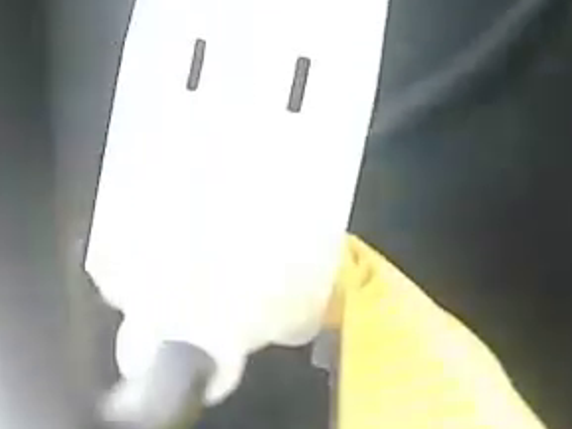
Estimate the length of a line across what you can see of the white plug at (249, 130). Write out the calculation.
Physical size ≈ 3.1 cm
Opposite edges: (114, 104), (361, 153)
Apparent size = sqrt((361 - 114)^2 + (153 - 104)^2) = 252 px
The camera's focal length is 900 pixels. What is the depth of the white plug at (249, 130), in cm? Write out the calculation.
Distance from the camera = focal length * physical size / apparent size = 900 * 3.1 / 252 = 11.1 cm
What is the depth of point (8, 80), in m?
0.215
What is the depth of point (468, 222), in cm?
19.8
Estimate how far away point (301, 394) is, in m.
0.197
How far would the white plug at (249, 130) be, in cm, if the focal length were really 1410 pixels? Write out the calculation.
Distance from the camera = focal length * physical size / apparent size = 1410 * 3.1 / 252 = 17.3 cm
